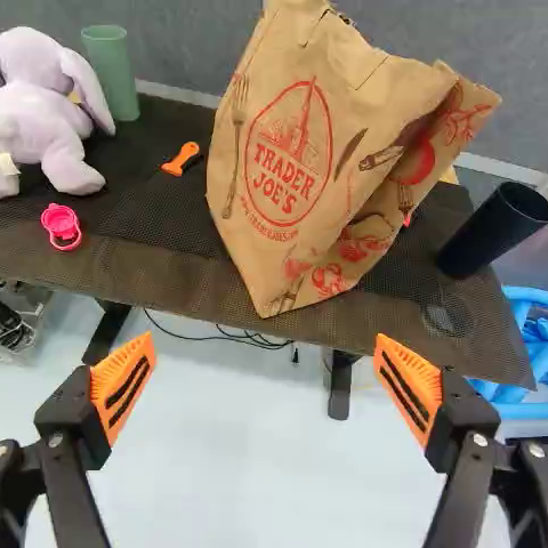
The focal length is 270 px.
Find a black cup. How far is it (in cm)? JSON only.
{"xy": [514, 211], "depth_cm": 38.7}
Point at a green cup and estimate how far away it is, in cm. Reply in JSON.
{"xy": [103, 40], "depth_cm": 52.3}
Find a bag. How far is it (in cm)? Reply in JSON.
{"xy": [337, 130], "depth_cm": 29.3}
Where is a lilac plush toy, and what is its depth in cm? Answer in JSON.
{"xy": [27, 122], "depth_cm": 42.9}
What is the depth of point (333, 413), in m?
0.949
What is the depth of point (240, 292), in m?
0.446
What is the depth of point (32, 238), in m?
0.457
